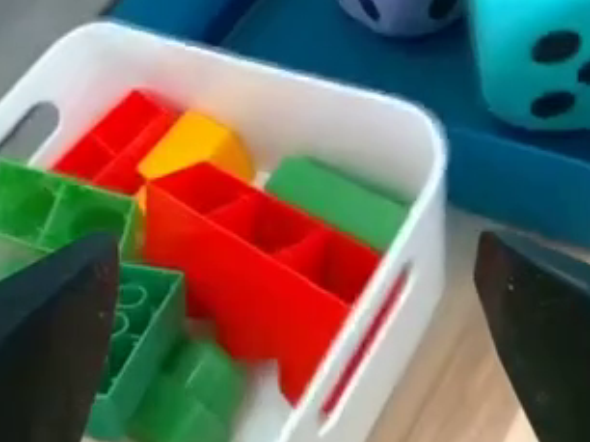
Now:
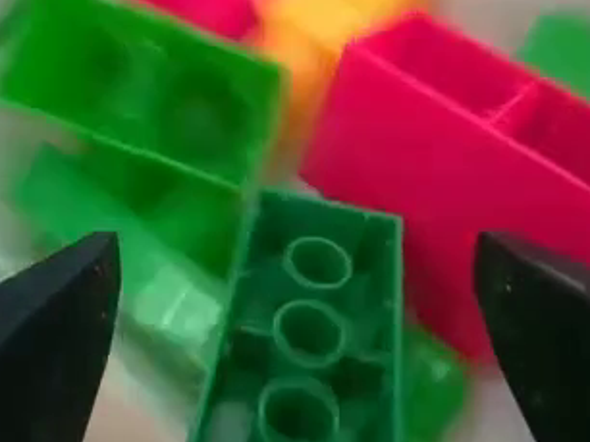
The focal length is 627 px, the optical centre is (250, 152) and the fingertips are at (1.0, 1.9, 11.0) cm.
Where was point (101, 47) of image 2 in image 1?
[42, 202]
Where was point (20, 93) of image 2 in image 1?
out of view
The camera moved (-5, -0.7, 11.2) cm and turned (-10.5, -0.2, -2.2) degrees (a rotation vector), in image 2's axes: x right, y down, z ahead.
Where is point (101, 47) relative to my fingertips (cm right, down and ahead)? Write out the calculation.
In image 1: (42, 202)
Lens distortion: small
Corrected for the turn = (42, 202) rotated by (10.5, 0.2, 2.2) degrees = (44, 79)
Shift in x = 44 - 101 = -57 px
Pixels from centre = 44 - 250 = -206 px
Depth = (focal length * move right - pixels from centre * move ahead) / shift = (627 * (-5) - (-206) * 11.2) / (-57) = (-3135 - (-2307.2)) / (-57) = -827.8 / (-57) = 14.5 cm
Right of the camera = (x - centre x) * depth / focal length = (101 - 250) * 14.5 / 627 = -3.4 cm
Down from the camera = (y - centre y) * depth / focal length = (47 - 152) * 14.5 / 627 = -2.4 cm
From the fingertips = (right, down, depth) - fingertips = (-3.4, -2.4, 14.5) - (1.0, 1.9, 11.0) = (-4.4, -4.3, 3.5) cm
Between the fingers? no
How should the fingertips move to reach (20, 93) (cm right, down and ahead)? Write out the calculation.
In image 1: out of view, so can't triangulate
Estimated depth ~ 14.7 cm
Right of the camera = (x - centre x) * depth / focal length = (20 - 250) * 14.7 / 627 = -5.4 cm
Down from the camera = (y - centre y) * depth / focal length = (93 - 152) * 14.7 / 627 = -1.4 cm
From the fingertips = (right, down, depth) - fingertips = (-5.4, -1.4, 14.7) - (1.0, 1.9, 11.0) = (-6.4, -3.3, 3.7) cm
Between the fingers? no
